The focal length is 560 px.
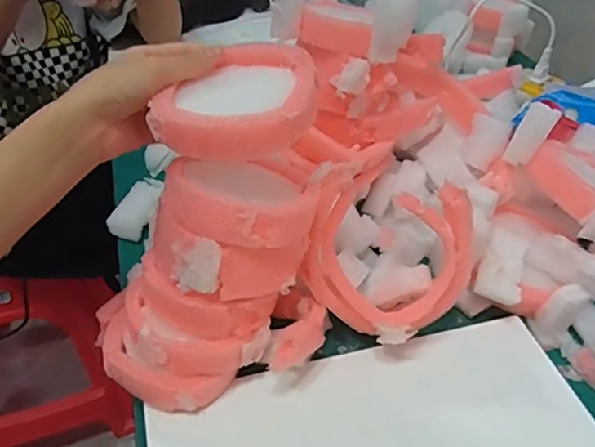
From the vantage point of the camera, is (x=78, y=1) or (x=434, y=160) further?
(x=78, y=1)

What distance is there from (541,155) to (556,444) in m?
0.224

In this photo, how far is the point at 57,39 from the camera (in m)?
0.748

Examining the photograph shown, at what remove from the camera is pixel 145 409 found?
1.283ft

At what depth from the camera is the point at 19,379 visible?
126.4cm

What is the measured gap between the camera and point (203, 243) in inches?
13.66

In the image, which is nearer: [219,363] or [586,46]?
[219,363]

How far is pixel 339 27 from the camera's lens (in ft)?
1.494

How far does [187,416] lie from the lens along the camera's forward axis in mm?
393

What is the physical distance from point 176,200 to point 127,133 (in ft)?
0.172

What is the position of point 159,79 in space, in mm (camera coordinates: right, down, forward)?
(-85, -89, 337)

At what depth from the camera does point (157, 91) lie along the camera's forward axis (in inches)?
13.21

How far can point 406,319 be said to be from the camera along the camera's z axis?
1.320 feet

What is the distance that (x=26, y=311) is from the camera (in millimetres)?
878

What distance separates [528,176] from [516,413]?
20.1 centimetres

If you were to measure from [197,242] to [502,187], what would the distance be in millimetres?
271

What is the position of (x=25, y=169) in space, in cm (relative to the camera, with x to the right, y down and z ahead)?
(-15.3, -3.0, 30.5)

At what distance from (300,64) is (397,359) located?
228 mm

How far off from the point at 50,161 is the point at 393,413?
0.279 meters

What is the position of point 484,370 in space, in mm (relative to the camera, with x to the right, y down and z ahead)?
(136, 107, 417)

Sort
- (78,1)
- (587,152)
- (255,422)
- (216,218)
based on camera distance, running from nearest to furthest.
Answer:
(216,218) < (255,422) < (587,152) < (78,1)

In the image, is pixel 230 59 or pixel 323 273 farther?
pixel 323 273

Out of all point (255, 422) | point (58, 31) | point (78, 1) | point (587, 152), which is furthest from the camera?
point (58, 31)
